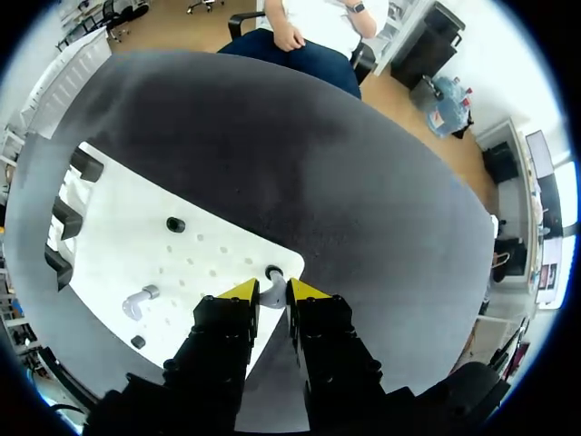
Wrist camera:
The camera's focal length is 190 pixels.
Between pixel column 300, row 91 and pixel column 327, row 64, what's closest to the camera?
pixel column 300, row 91

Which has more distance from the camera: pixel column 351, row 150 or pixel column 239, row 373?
pixel column 351, row 150

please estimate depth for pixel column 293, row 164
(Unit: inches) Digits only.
6.2

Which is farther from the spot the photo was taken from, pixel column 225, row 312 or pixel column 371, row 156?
pixel column 371, row 156

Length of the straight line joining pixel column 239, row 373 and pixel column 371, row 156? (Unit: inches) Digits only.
7.6

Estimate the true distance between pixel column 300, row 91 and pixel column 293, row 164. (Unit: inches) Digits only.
3.5

